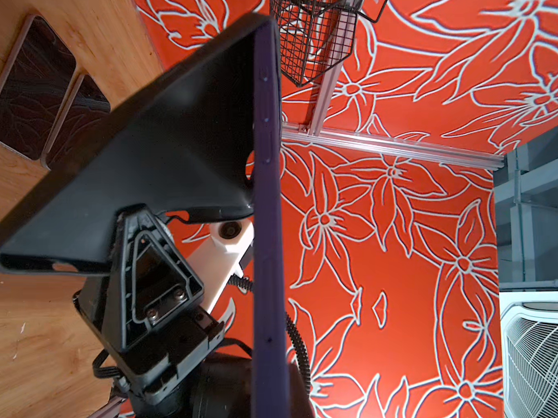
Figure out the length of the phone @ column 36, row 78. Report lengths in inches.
~5.8 in.

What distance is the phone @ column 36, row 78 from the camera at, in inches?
~12.9 in.

